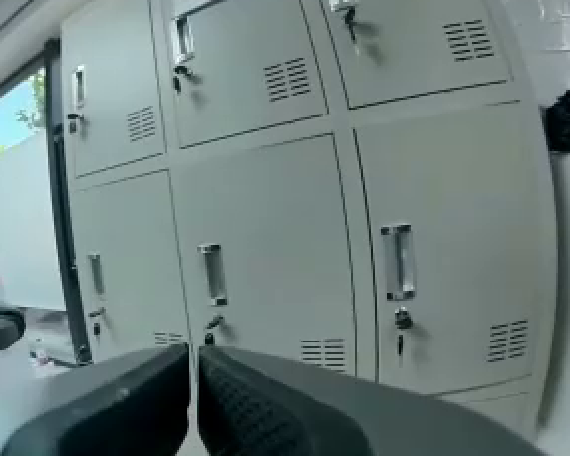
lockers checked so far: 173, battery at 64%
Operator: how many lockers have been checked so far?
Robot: 173 lockers
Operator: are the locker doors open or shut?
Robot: all shut
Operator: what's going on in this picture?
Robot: a dark gripper is pointed at a bank of light grey metal lockers with handles, vents and keys in their locks, with a bright view outside on the left.
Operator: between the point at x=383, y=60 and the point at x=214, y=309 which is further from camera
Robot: The point at x=214, y=309.
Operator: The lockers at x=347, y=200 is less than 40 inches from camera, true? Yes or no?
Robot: Yes.
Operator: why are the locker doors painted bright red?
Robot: they're not red, they're a light grey.
